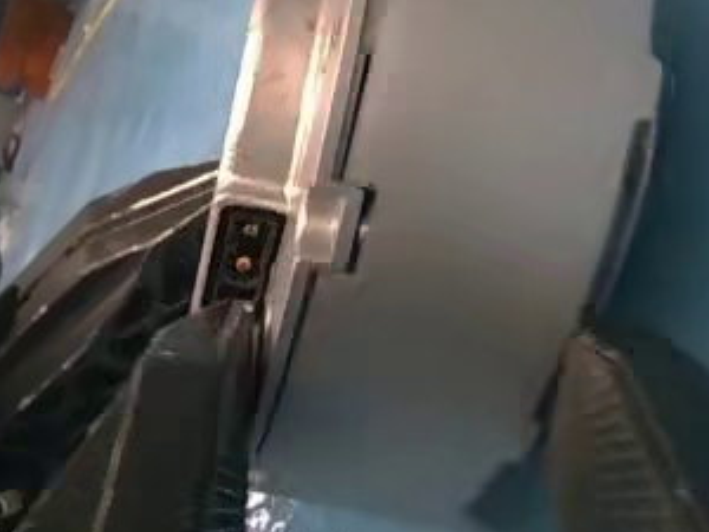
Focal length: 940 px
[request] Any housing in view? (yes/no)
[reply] yes
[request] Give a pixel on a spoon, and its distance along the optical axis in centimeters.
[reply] not in this picture
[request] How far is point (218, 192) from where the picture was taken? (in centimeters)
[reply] 10.3cm
